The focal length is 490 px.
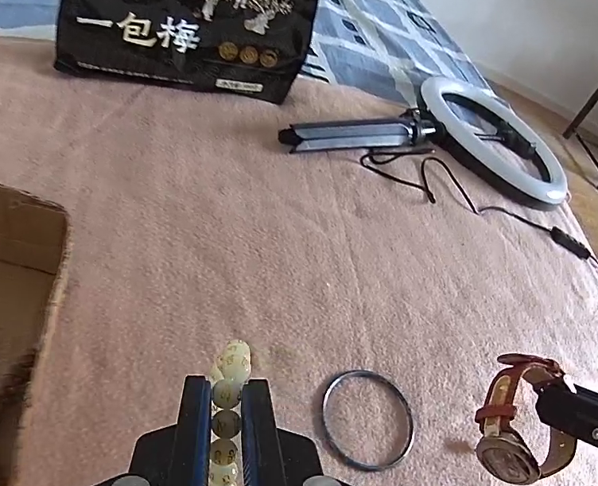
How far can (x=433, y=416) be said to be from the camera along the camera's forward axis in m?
0.33

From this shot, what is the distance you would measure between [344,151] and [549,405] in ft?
1.11

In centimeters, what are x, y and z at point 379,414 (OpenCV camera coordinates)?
(5.6, 11.3, 31.1)

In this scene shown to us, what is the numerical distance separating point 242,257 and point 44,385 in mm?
164

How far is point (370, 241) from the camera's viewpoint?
1.366 feet

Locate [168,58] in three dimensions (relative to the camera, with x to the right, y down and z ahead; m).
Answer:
(-0.114, -0.170, 0.415)

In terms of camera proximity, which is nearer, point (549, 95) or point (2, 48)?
point (2, 48)

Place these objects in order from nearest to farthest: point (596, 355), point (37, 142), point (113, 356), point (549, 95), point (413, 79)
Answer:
1. point (113, 356)
2. point (37, 142)
3. point (596, 355)
4. point (413, 79)
5. point (549, 95)

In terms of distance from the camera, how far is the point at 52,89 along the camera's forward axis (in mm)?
383

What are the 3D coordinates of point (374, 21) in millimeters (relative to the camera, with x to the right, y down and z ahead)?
(149, -406, 835)

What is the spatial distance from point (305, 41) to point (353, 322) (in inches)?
10.64

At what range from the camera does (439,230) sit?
0.47m

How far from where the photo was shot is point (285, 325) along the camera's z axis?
1.067 feet

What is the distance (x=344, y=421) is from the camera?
297mm

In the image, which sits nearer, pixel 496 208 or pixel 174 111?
pixel 174 111

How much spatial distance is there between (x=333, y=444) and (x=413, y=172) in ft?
1.05

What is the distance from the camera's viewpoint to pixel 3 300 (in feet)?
0.81

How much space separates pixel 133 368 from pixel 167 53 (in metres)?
0.29

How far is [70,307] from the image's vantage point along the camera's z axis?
27.0 cm

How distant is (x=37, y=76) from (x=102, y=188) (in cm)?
15.5

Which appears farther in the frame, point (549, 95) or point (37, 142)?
point (549, 95)

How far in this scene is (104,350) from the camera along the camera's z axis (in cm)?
26.3

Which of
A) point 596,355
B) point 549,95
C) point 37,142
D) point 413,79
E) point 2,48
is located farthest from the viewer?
point 549,95
